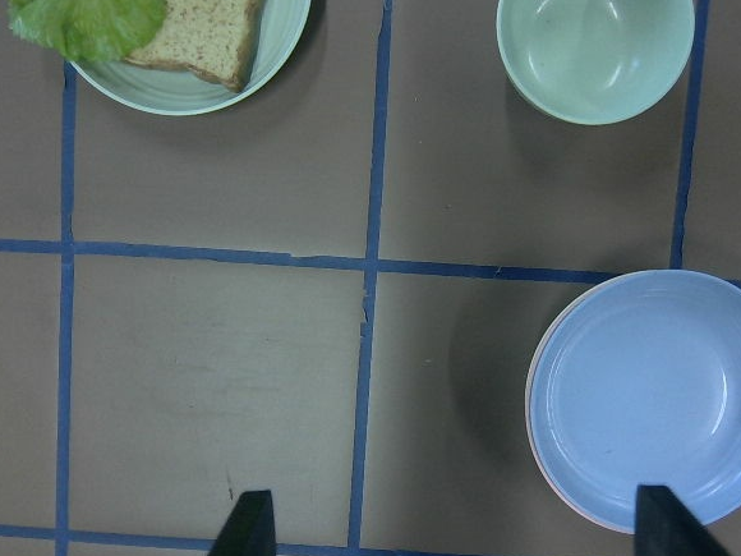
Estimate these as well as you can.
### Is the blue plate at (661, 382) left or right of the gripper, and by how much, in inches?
right by 7.6 in

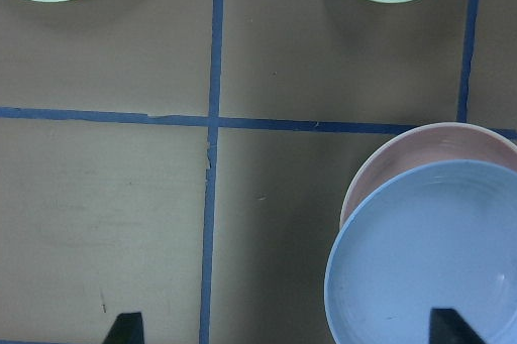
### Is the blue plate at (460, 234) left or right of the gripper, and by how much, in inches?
right by 6.9 in

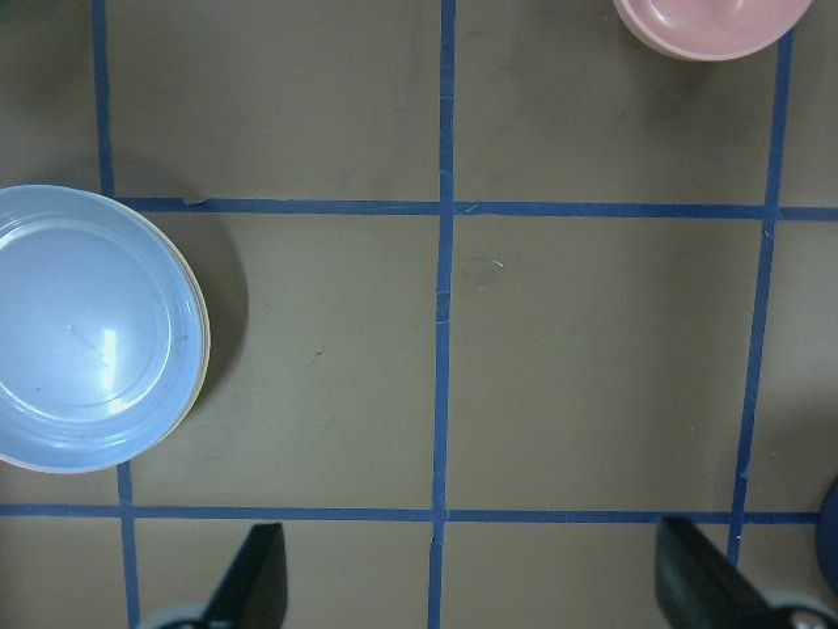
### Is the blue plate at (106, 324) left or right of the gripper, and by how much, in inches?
left by 9.7 in

